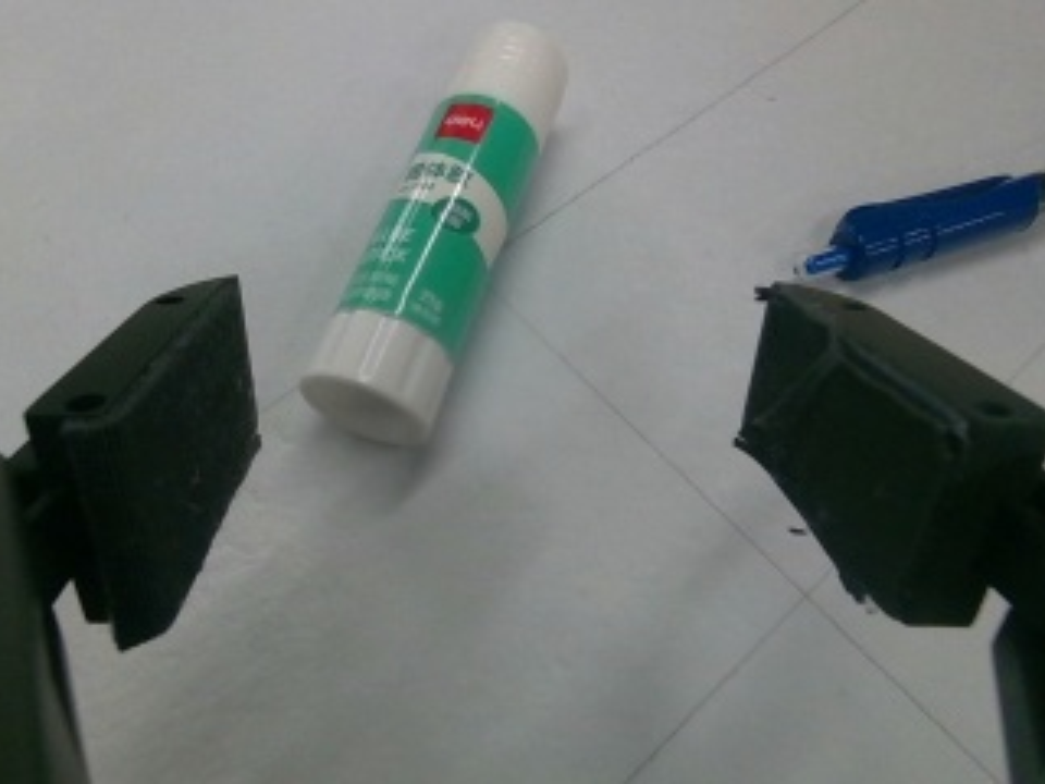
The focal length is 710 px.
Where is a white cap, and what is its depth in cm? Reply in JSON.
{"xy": [514, 73], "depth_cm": 15.2}
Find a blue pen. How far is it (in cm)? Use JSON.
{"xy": [971, 204], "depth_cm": 15.2}
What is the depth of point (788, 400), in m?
0.094
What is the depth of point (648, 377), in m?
0.145
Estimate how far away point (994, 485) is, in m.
0.069
